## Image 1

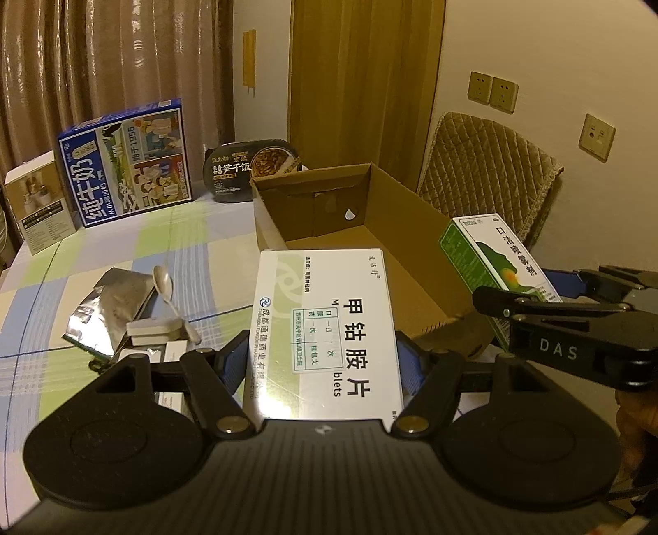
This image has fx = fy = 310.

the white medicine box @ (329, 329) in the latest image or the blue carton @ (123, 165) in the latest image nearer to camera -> The white medicine box is closest.
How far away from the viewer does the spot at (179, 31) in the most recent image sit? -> 99.3 centimeters, roughly.
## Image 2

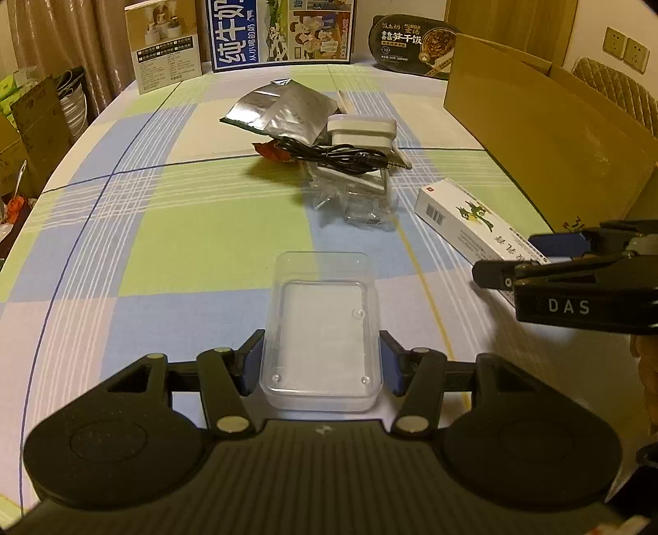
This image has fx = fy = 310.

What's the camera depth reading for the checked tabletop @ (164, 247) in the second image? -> Approximately 21.7 centimeters.
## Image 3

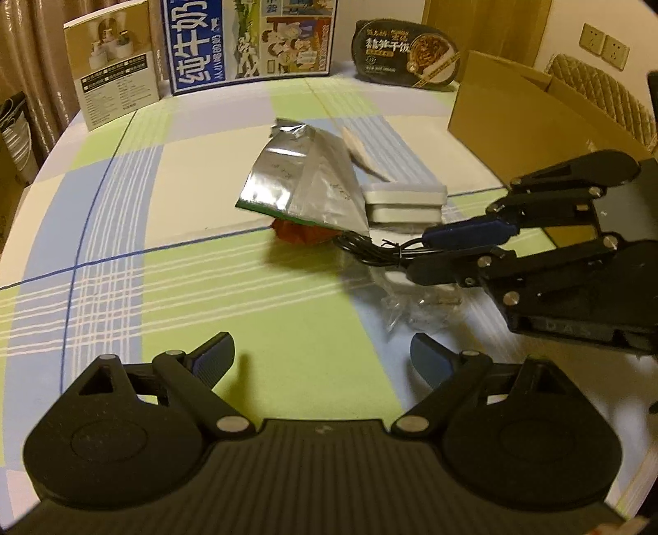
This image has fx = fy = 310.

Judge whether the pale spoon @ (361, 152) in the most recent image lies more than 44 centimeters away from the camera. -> nope
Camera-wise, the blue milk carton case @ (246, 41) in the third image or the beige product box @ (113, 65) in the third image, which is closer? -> The beige product box, I think.
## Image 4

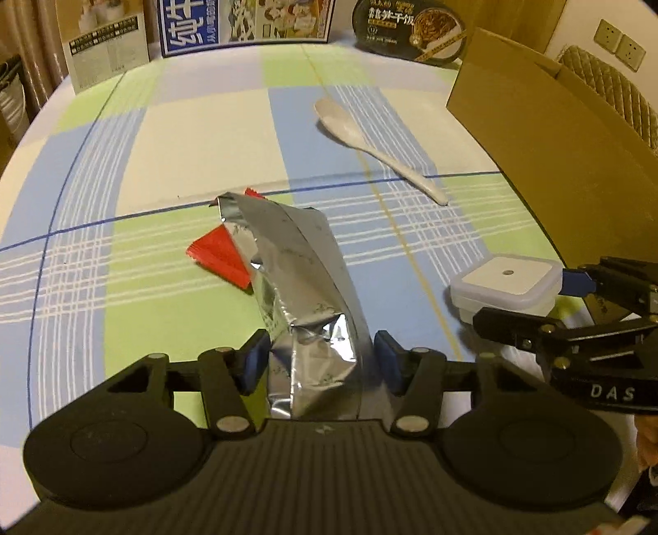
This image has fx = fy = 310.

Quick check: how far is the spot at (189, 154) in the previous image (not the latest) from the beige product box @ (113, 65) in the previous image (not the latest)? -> roughly 22.9 centimeters
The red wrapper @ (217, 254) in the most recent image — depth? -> Approximately 18.4 centimeters.
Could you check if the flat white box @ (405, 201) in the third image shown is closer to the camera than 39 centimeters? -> yep
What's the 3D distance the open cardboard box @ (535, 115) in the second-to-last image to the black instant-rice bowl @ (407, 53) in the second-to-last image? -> About 30.8 centimeters, straight-line.
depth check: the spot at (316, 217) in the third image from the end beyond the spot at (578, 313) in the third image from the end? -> yep
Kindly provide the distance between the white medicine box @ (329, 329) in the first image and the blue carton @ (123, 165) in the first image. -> Roughly 60.3 centimeters in a straight line.
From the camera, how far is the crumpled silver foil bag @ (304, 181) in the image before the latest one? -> It's about 19.3 centimeters away.
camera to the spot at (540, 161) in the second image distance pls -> About 24.2 centimeters from the camera.
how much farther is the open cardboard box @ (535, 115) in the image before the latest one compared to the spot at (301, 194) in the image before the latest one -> Looks like 4.9 centimeters.
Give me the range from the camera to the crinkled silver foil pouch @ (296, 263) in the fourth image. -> It's 13.2 centimeters away.
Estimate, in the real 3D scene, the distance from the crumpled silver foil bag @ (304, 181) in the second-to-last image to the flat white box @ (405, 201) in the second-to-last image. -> That's roughly 7.3 centimeters.
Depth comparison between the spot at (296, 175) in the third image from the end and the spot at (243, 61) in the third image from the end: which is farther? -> The spot at (243, 61) in the third image from the end sits farther back.
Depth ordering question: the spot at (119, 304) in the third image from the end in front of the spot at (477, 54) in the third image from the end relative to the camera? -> yep
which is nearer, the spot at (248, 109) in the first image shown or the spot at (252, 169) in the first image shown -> Going with the spot at (252, 169) in the first image shown.
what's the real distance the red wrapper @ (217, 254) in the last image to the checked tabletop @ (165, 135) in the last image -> About 16.7 centimeters apart.
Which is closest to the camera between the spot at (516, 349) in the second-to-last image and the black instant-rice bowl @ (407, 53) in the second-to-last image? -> The spot at (516, 349) in the second-to-last image.
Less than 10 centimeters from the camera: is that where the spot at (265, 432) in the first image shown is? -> yep
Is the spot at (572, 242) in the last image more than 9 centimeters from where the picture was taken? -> yep
